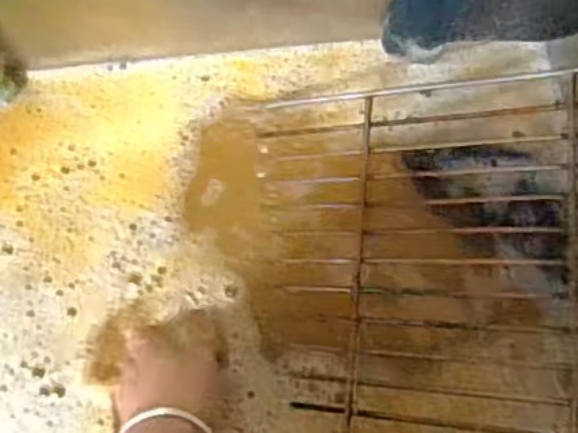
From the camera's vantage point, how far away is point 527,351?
1.884ft

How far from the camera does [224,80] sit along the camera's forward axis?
2.105ft

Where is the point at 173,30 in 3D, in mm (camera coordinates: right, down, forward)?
(-100, -162, 674)

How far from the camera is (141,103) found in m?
0.64

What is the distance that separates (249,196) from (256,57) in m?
0.12

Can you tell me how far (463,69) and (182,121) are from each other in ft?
0.76

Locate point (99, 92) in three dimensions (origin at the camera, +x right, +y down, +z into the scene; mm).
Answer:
(-156, -102, 638)

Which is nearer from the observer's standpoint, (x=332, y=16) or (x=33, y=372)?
(x=33, y=372)

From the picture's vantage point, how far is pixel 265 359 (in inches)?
22.81

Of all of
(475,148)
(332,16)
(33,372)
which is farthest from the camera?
(332,16)

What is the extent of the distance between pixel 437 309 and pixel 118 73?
0.31 meters

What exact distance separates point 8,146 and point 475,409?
40.0cm

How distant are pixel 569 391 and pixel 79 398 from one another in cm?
33.6

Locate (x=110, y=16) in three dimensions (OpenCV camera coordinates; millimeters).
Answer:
(-152, -169, 653)

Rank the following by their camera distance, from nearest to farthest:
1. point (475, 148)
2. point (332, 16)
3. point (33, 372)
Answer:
point (33, 372) → point (475, 148) → point (332, 16)

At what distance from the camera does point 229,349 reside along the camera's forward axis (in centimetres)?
57.8

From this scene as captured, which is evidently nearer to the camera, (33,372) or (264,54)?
(33,372)

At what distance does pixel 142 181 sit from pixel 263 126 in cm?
10.5

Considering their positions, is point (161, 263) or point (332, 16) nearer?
point (161, 263)

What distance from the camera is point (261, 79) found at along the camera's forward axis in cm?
64.2

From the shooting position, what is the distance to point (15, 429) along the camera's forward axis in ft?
1.81

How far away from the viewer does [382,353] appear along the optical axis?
572 millimetres

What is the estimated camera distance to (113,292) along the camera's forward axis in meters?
0.58
